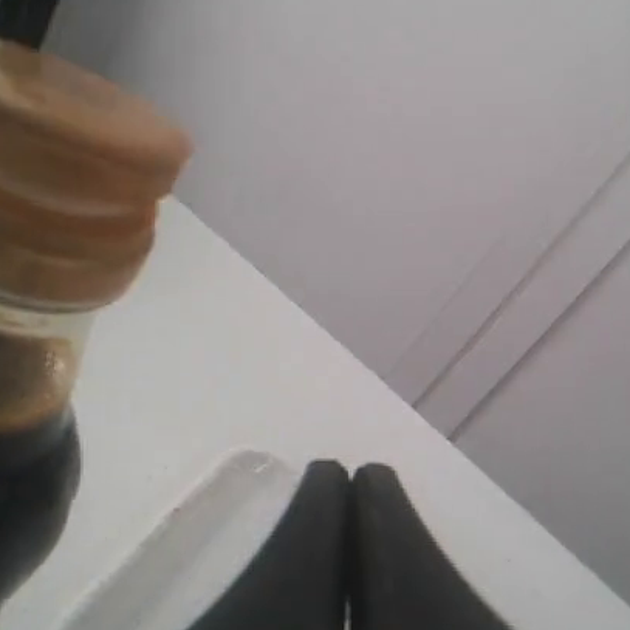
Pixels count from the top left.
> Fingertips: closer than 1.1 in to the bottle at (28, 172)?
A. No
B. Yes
A
